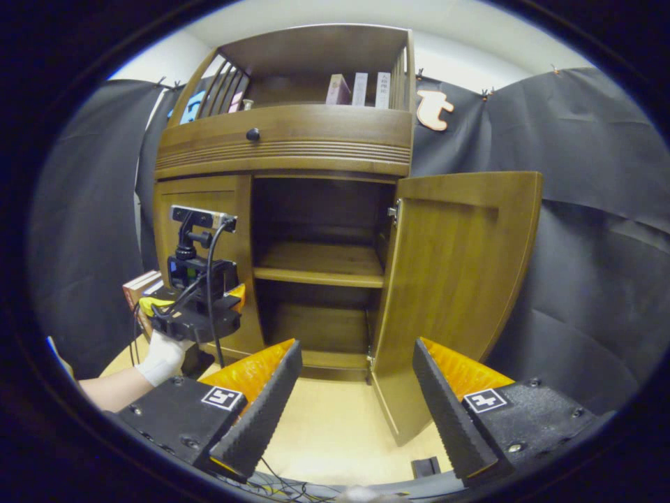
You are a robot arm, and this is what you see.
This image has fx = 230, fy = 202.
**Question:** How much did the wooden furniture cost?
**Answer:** The photo can't tell me that.

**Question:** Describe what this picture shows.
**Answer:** A wide-angle view past two black and orange gripper jaws shows a brown wooden cabinet with its right door open and empty shelves inside, while a gloved hand at the left holds another device in front of black cloth.

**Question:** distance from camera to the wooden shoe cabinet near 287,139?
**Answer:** Estimated at 36.0 cm.

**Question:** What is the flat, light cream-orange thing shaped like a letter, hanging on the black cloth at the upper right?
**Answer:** It is a decorative lowercase letter "t".

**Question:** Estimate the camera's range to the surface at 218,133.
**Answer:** Roughly 35.9 cm from the viewpoint.

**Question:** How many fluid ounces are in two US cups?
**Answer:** 16 fluid ounces.

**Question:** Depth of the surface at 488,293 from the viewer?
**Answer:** It's 15.5 cm away.

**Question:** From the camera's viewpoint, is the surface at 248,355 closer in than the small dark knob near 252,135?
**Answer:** no

